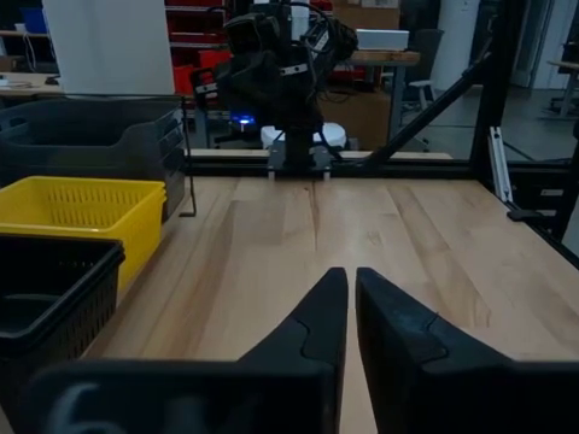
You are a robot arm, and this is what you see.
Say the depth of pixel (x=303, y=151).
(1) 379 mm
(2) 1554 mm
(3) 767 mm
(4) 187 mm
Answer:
3
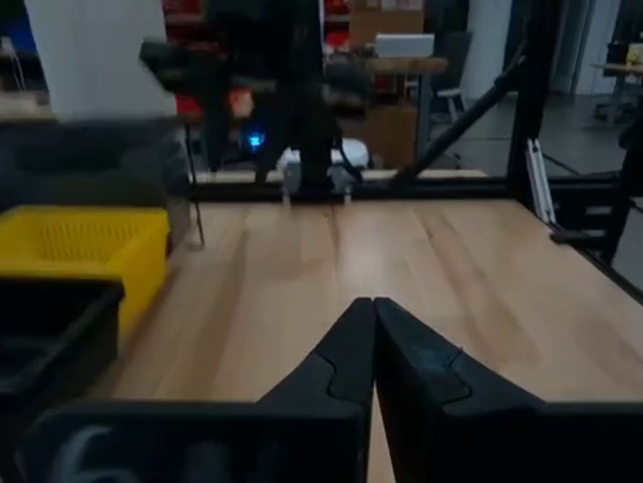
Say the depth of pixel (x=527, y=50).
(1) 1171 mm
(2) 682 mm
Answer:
2
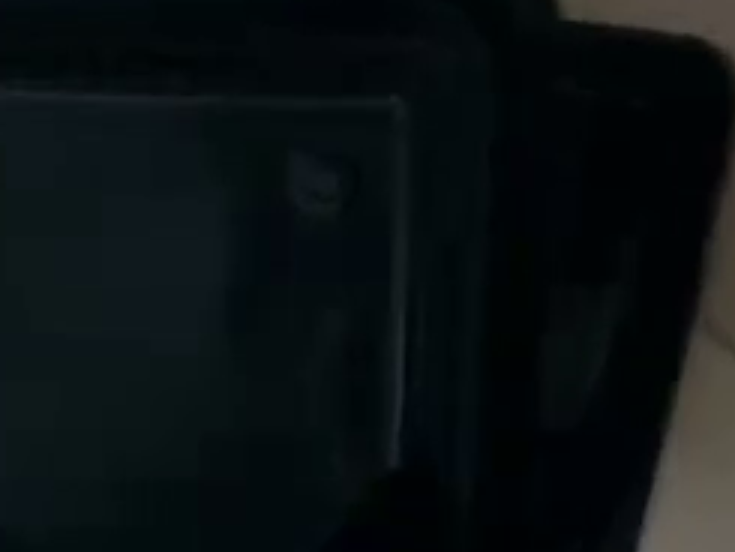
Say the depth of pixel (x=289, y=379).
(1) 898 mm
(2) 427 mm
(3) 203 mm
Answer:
3
